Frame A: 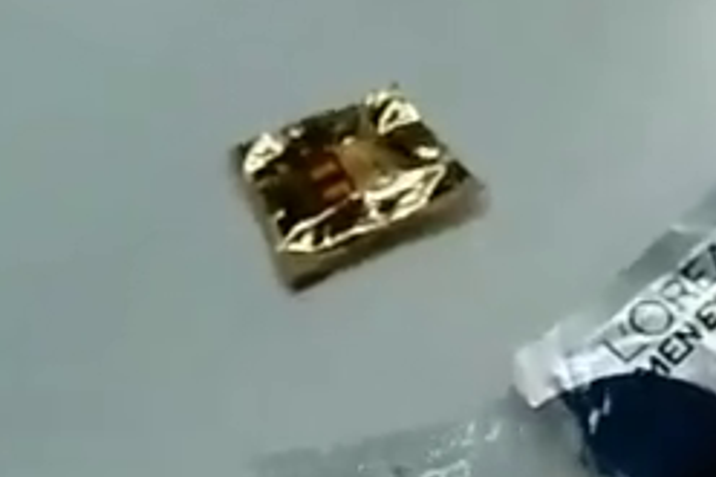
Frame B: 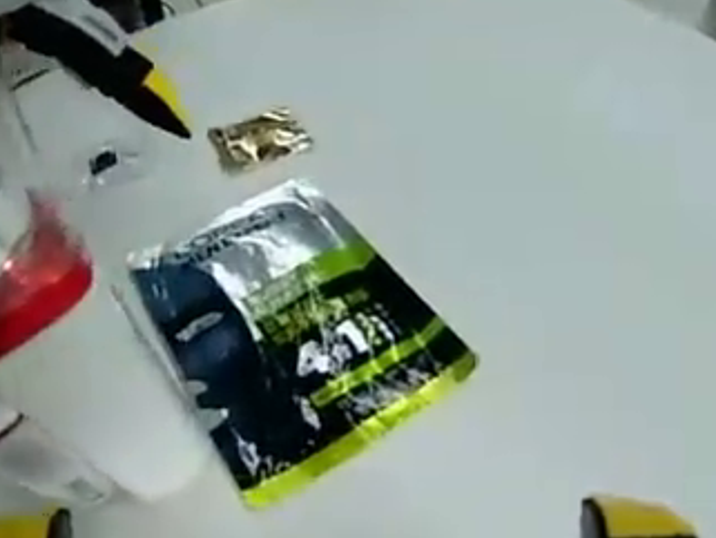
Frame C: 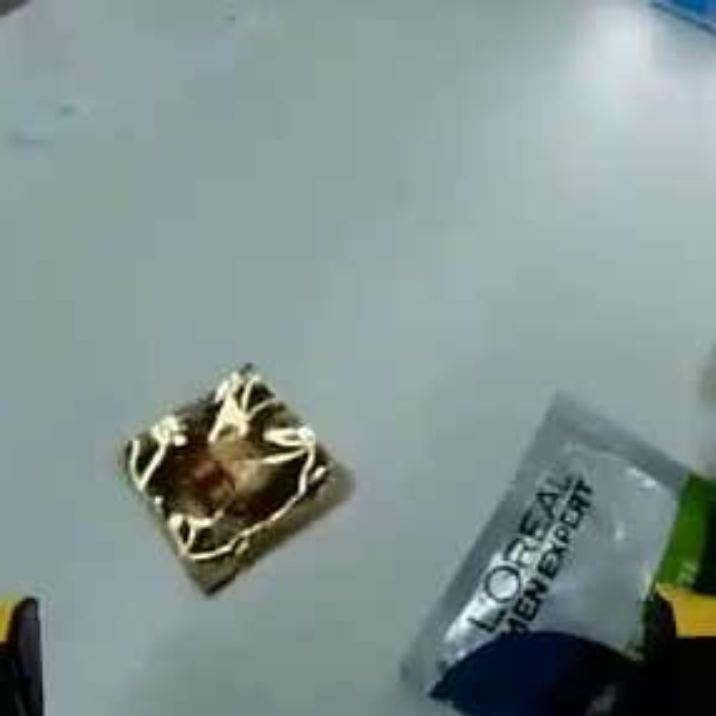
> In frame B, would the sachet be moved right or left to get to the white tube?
Left
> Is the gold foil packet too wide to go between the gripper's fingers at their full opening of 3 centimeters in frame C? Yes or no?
Yes
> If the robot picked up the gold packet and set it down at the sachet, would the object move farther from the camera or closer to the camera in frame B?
Closer
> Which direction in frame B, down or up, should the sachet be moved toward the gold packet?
Up
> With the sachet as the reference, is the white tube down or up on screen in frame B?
Down
